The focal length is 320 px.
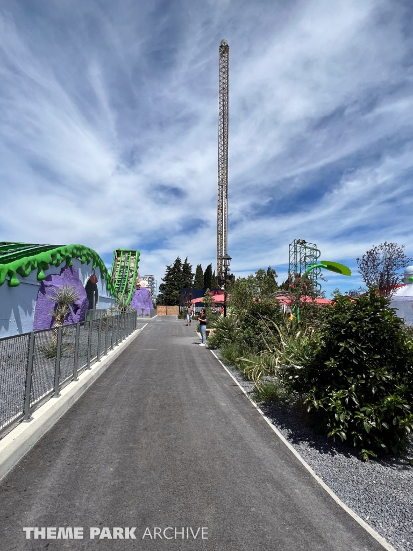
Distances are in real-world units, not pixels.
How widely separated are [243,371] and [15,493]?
6011 mm

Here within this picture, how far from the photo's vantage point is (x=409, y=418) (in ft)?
12.9

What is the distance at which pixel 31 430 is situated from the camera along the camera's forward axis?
167 inches

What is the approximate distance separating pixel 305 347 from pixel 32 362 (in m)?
4.22

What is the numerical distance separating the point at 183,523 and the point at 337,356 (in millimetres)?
2792

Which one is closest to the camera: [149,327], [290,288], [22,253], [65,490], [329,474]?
[65,490]

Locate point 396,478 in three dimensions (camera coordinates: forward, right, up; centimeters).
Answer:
(376, 223, -238)

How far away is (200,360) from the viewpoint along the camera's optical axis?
36.0 feet

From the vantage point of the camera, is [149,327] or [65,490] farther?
[149,327]

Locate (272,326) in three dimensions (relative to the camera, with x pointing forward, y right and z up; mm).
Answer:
(11078, 2282, -1760)

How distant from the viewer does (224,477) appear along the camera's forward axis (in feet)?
11.7

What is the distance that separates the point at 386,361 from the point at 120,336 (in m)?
12.0

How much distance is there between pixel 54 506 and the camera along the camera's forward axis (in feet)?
9.61

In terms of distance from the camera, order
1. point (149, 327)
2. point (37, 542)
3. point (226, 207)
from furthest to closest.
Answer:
point (226, 207) → point (149, 327) → point (37, 542)

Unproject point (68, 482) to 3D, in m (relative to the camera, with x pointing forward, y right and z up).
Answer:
(3.33, -1.44, -2.15)

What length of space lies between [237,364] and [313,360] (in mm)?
5053

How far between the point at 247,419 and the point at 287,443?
3.27ft

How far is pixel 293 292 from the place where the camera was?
1045 centimetres

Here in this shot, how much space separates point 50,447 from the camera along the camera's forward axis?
4090 mm

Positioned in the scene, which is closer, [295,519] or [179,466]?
[295,519]

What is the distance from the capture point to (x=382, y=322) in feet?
14.2

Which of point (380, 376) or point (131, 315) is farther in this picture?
point (131, 315)

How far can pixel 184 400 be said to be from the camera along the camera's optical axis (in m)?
6.29
